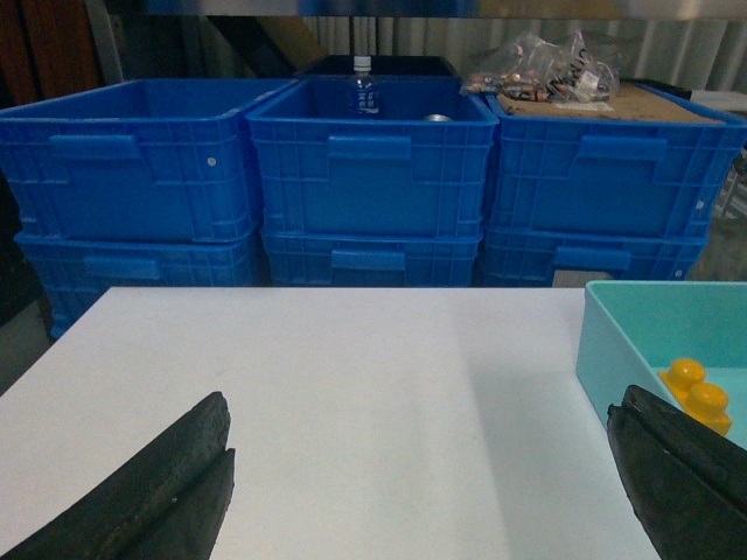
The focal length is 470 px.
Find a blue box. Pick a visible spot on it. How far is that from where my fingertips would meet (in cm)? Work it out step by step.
Where the fingertips would meet: pixel (425, 399), depth ≈ 10.0 cm
Blue box: pixel (398, 175), depth ≈ 61.1 cm
Forward = object depth - fingertip depth = 61.1 - 10.0 = 51.1 cm
Right of the fingertips ≈ 0.9 cm
Down from the fingertips ≈ -17.4 cm
Straight-line distance = √(forward² + right² + down²) = √(51.1² + 0.9² + (-17.4)²) = 54.0 cm
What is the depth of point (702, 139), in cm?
59.8
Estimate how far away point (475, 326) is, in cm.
56.2
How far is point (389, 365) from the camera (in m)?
0.499
